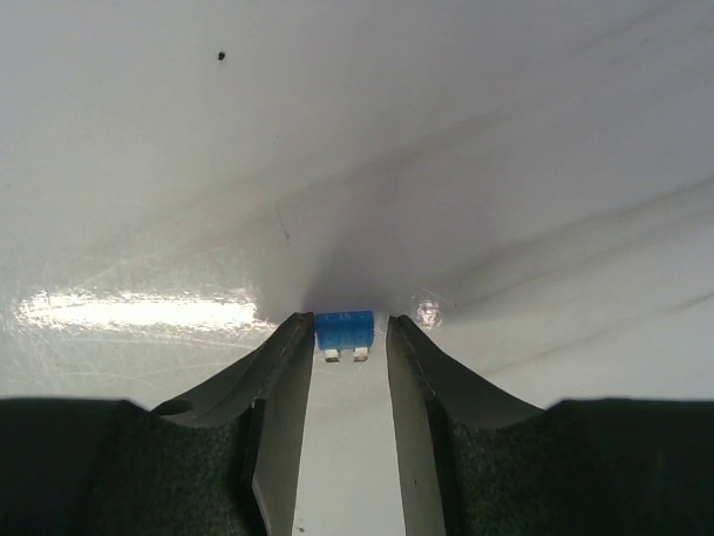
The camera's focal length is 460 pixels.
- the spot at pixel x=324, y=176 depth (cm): 13.3
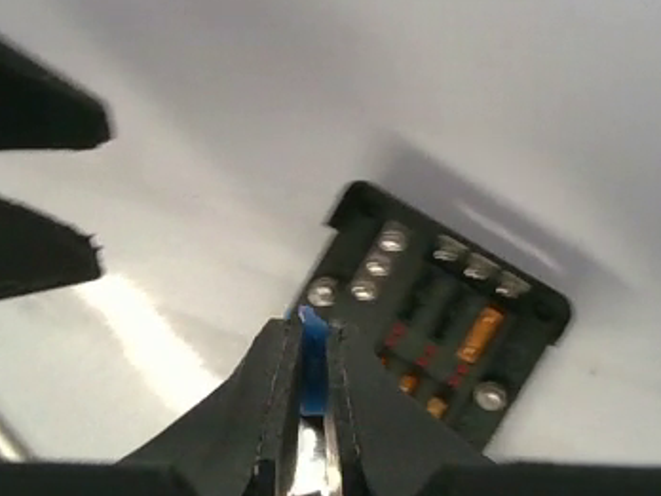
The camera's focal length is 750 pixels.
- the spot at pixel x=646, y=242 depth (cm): 26.4
